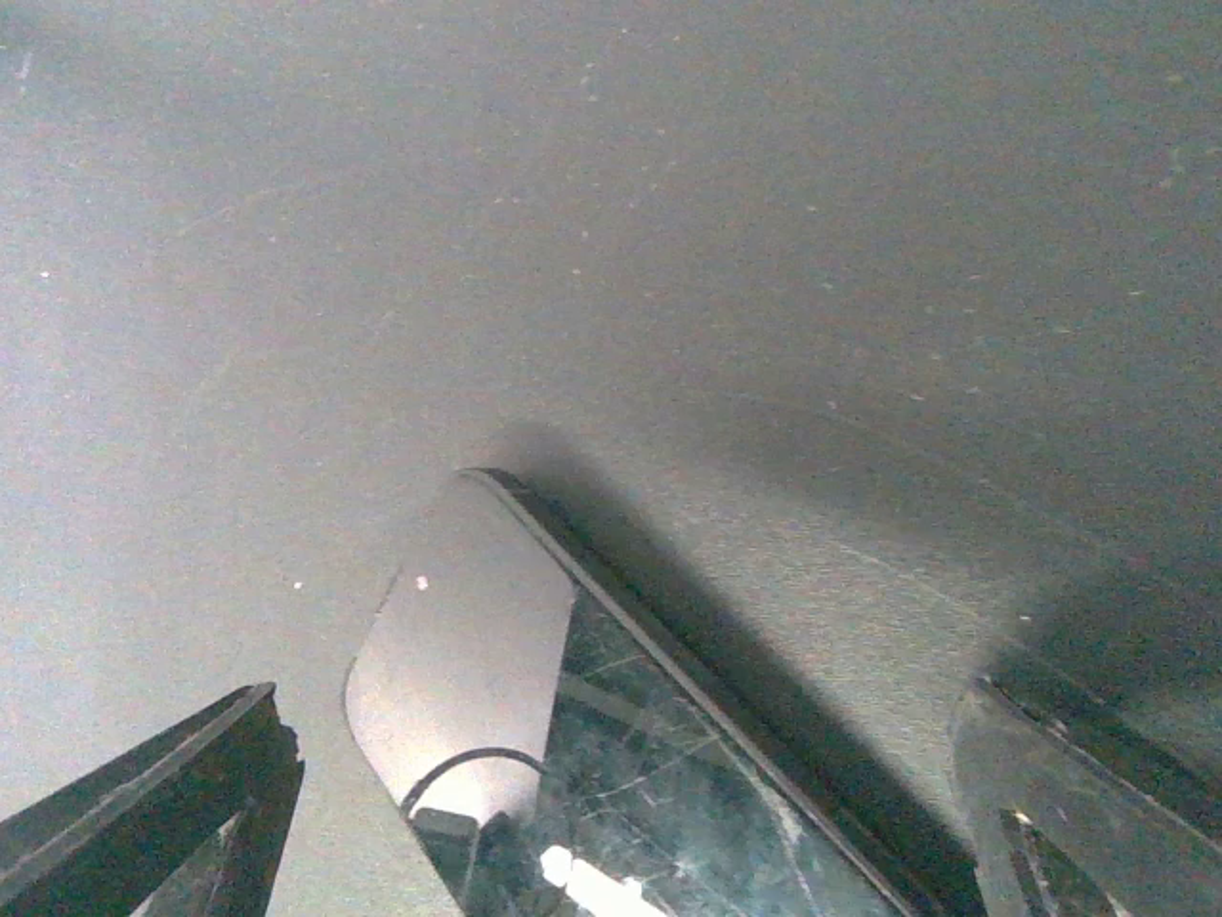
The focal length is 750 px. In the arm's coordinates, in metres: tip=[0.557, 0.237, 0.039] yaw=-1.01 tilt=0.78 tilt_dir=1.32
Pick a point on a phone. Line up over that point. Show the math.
Phone: at (566, 763)
Where the gripper would land: (712, 686)
Offset right in the picture ≈ -0.026 m
Offset up in the picture ≈ -0.015 m
Picture right, in the arm's axes = (cos(yaw), sin(yaw)) = (cos(-1.01), sin(-1.01)) = (0.532, -0.847)
Picture up, in the arm's axes = (-sin(yaw), cos(yaw)) = (0.847, 0.532)
Move = offset right · picture right + offset up · picture up = -0.026 · (0.532, -0.847) + (-0.015) · (0.847, 0.532) = (-0.027, 0.014) m
Target = tip + move = (0.557, 0.237) + (-0.027, 0.014) = (0.530, 0.251) m
Length of the move = √((-0.027)² + 0.014²) = 0.030 m
Lined up to begin with (within 0.02 m)? 0.030 ≥ 0.02, so no
